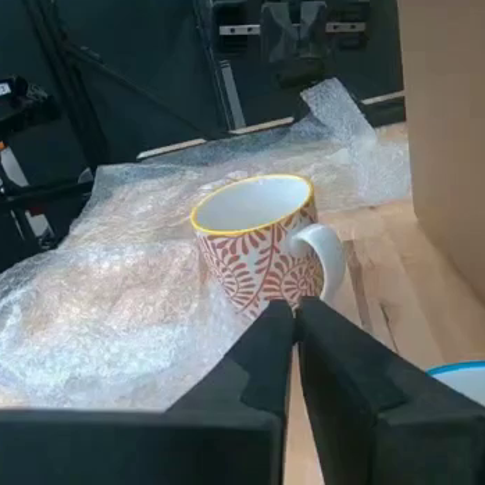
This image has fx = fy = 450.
If the gripper's fingertips are the origin and the axes are the camera's (x forward, y left, z up), what are the mug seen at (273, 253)'s coordinates in meters?
Answer: (0.160, -0.003, 0.008)
